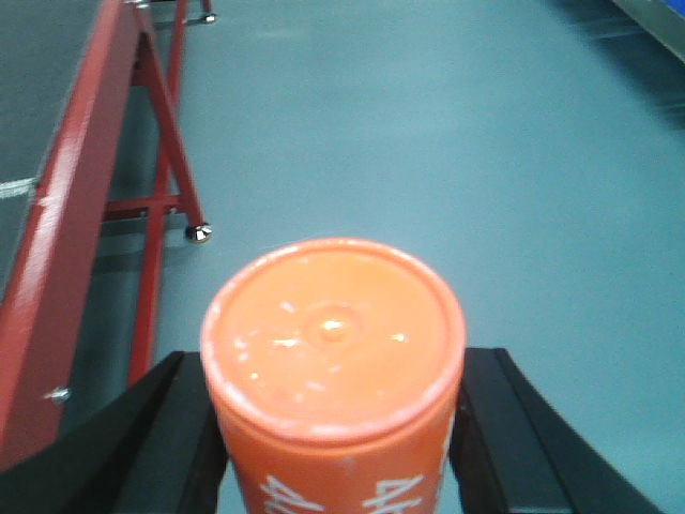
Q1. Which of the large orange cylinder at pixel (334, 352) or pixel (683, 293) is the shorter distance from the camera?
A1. large orange cylinder at pixel (334, 352)

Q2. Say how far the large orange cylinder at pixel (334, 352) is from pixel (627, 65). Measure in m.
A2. 2.40

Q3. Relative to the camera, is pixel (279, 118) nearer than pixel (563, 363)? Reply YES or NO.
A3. NO

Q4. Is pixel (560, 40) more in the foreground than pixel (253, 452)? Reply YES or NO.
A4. NO

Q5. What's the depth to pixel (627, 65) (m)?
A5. 2.09

